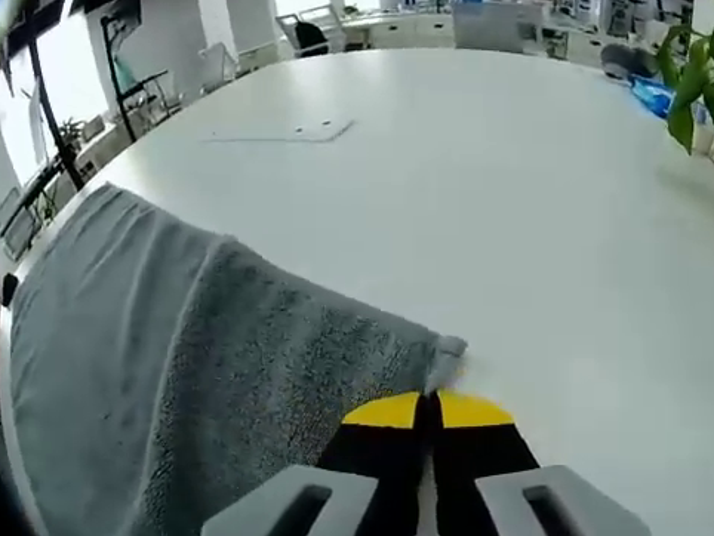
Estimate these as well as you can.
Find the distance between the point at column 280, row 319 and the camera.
~16 cm
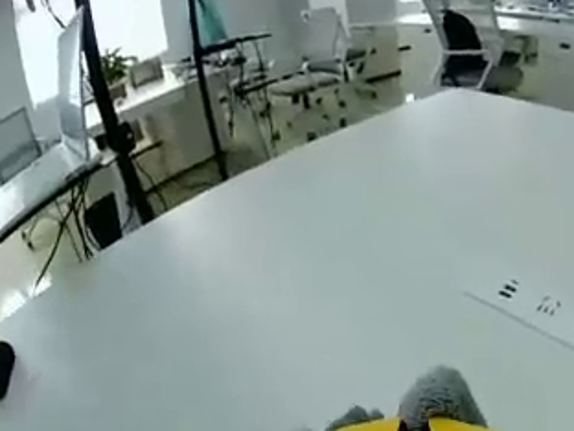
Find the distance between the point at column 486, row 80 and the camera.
~188 cm
